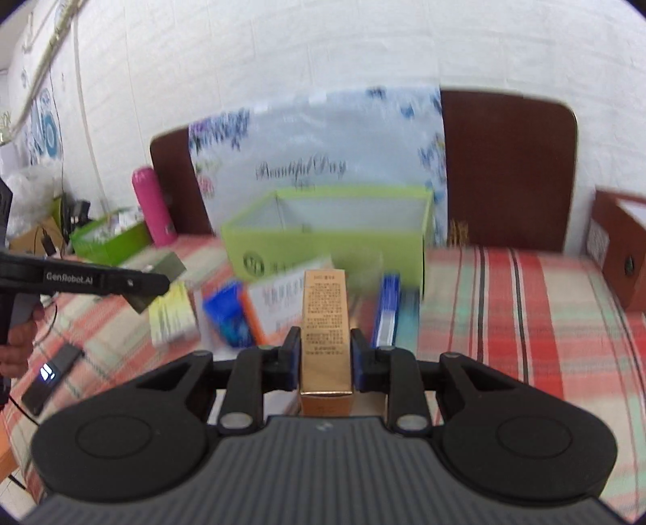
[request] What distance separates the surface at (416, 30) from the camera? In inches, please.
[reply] 12.9 in, roughly.
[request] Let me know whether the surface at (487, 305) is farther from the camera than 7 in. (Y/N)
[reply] Y
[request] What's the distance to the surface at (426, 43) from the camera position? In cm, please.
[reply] The depth is 33.3 cm.
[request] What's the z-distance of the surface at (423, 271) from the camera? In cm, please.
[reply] The surface at (423, 271) sits about 32.7 cm away.
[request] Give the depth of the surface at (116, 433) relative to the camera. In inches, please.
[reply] It's roughly 1.7 in from the lens.
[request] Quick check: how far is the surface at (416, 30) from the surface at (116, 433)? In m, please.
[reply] It's about 0.501 m.
